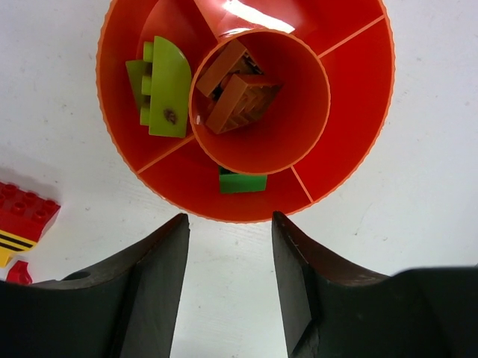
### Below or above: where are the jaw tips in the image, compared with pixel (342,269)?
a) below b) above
b

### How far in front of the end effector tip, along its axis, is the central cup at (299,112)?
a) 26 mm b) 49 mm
b

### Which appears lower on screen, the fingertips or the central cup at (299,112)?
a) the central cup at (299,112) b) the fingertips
b

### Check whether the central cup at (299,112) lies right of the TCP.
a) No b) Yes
b

